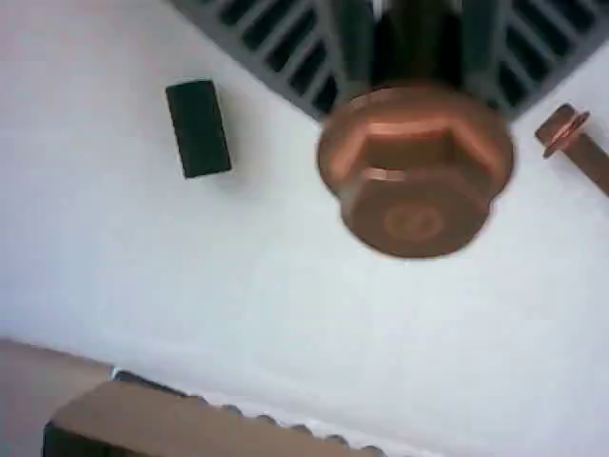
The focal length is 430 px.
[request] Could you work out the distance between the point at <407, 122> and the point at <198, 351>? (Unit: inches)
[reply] 10.4
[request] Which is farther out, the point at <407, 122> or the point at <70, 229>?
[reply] point at <70, 229>
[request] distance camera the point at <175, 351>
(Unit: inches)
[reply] 11.5
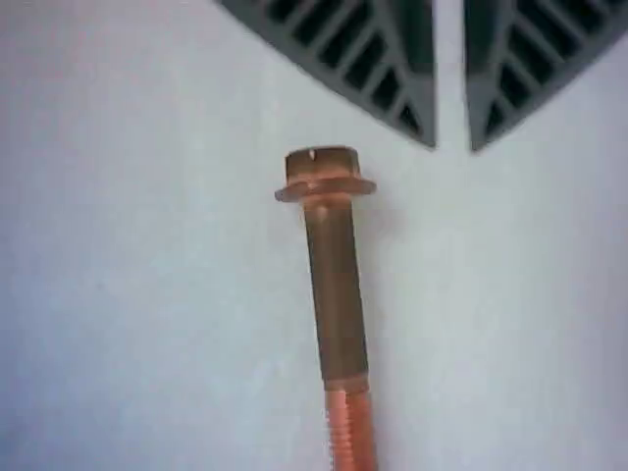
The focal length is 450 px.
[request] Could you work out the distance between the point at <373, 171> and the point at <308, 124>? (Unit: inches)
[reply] 1.4
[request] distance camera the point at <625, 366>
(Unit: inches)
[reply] 8.1
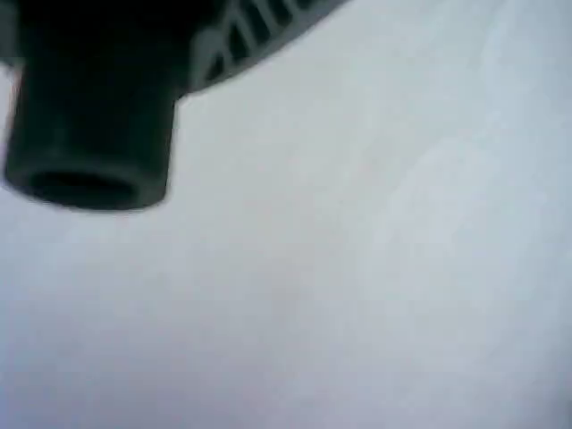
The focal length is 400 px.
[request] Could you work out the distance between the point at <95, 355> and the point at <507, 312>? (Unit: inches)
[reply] 9.9
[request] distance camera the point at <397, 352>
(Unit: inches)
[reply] 9.7
